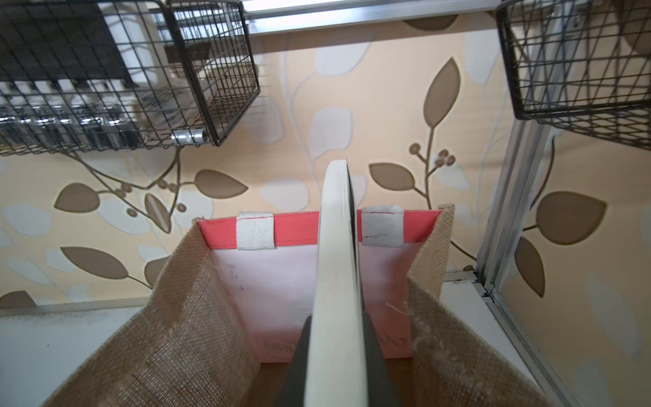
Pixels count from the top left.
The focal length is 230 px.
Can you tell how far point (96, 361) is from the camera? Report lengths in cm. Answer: 14 centimetres.
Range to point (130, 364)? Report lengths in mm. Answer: 159 millimetres.
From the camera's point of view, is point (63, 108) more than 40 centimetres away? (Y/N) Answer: N.
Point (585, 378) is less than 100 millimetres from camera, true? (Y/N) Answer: N.
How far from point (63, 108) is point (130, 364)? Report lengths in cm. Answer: 19 centimetres.
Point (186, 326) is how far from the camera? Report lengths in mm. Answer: 216 millimetres.
